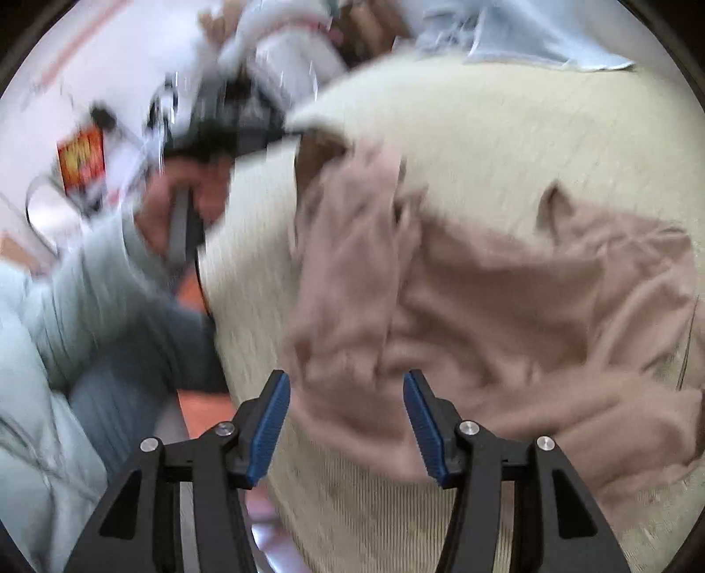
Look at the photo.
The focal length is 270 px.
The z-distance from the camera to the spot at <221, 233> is 0.516 meters.
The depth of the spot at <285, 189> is 0.453 meters.
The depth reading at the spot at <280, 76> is 0.899 meters.
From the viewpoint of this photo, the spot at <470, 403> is 0.146 meters away.
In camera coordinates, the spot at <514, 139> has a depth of 0.252 meters.
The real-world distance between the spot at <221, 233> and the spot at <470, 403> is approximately 0.544 meters.
